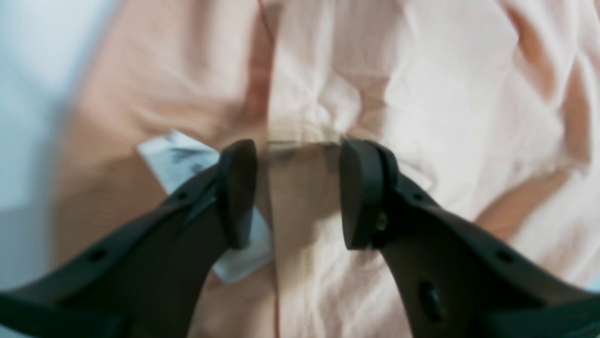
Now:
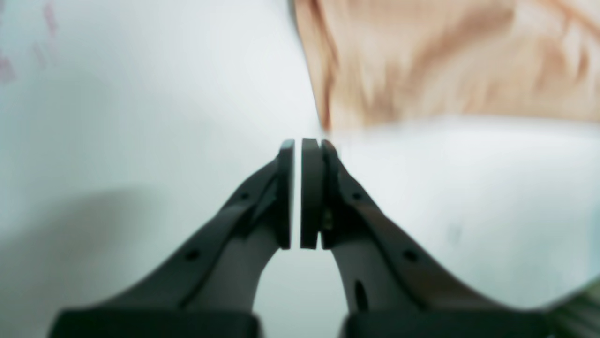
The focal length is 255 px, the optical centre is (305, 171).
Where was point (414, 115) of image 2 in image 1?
hidden
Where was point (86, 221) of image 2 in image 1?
out of view
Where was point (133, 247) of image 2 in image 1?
out of view
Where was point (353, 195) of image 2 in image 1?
on the gripper
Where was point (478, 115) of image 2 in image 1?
hidden
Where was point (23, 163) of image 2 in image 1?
out of view
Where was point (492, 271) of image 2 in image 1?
out of view
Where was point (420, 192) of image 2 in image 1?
out of view
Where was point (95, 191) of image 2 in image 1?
out of view
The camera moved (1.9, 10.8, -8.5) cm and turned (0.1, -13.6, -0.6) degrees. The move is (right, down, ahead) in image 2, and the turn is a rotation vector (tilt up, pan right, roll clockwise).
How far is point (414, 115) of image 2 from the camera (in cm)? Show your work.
Match in image 1: hidden, so can't triangulate
Estimated depth ≈ 22.0 cm
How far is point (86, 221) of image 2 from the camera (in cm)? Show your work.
Match in image 1: out of view, so can't triangulate
Estimated depth ≈ 21.4 cm
